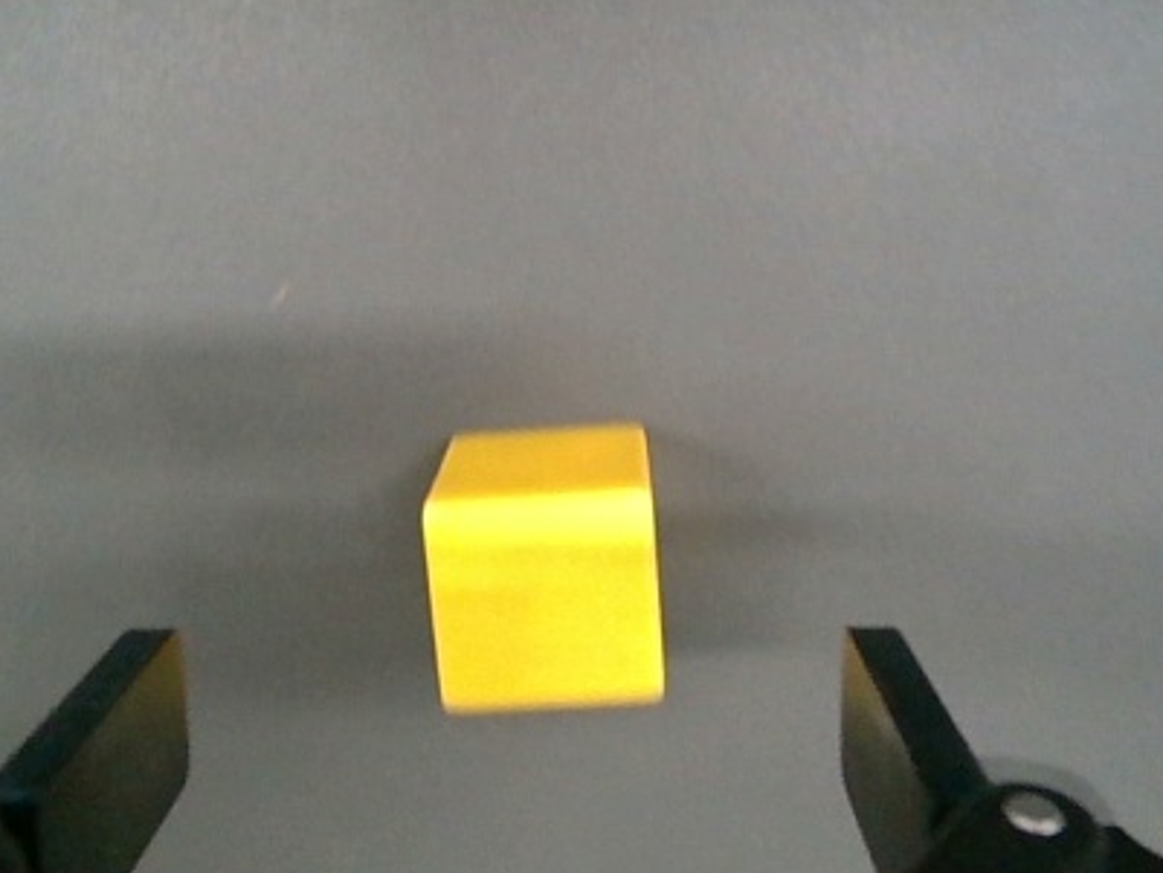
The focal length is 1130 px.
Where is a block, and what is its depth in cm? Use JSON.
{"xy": [546, 567], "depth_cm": 24.2}
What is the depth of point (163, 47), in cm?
27.9
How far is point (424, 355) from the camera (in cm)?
28.8
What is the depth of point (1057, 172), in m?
0.279
